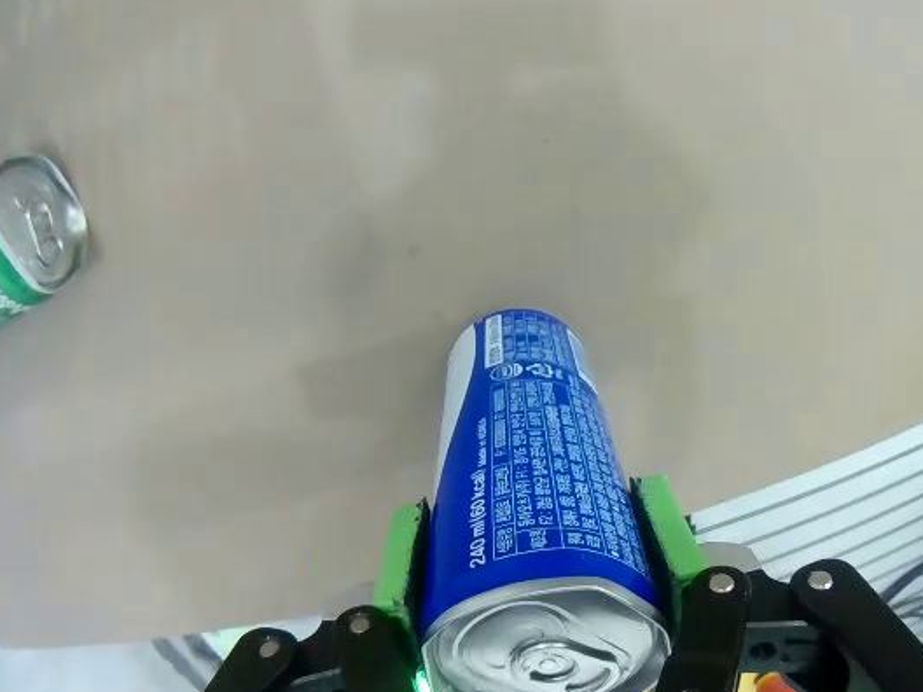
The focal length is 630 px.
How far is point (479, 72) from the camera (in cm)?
19.3
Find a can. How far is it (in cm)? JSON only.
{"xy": [542, 629], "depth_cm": 10.5}
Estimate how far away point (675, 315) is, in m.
0.234
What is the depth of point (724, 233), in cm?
22.2
